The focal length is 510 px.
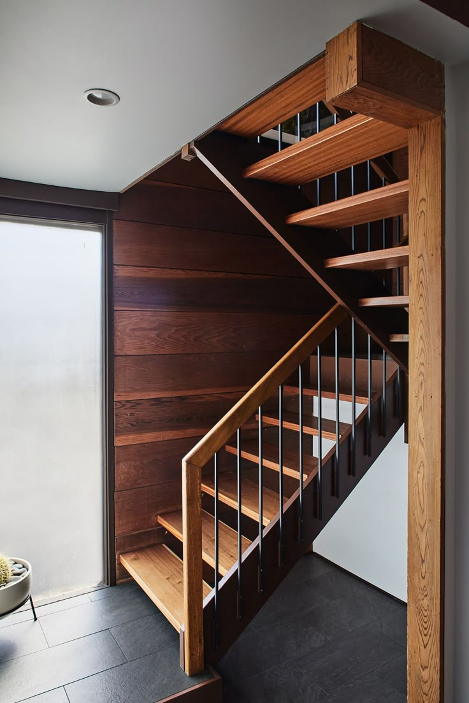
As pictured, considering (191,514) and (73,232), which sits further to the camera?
(73,232)

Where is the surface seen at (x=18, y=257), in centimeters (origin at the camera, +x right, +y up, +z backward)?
(-110, 48, -257)

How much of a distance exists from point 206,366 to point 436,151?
1891mm

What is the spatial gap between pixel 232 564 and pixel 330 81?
1.94 meters

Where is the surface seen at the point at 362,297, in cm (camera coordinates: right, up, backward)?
(62, 26, -243)

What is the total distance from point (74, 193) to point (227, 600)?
2098 millimetres

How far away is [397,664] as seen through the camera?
227 centimetres

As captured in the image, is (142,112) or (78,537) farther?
(78,537)

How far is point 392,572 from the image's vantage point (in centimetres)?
286

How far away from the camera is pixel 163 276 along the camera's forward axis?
2.92 metres

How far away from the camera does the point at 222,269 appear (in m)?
3.14

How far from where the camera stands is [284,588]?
2.95m

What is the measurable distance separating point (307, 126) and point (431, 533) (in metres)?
2.42

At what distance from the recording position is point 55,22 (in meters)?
1.22

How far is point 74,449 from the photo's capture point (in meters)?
2.76

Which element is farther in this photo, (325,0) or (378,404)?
(378,404)

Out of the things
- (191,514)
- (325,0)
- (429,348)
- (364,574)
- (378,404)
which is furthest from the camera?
(364,574)

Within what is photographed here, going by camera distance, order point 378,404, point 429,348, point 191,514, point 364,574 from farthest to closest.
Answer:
1. point 364,574
2. point 378,404
3. point 191,514
4. point 429,348

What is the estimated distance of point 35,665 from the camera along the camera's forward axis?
212 centimetres

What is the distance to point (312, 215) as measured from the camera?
2.02 metres

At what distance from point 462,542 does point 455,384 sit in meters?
0.50

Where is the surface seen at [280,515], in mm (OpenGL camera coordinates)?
(201, -724, -2232)

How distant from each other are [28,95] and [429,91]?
47.8 inches
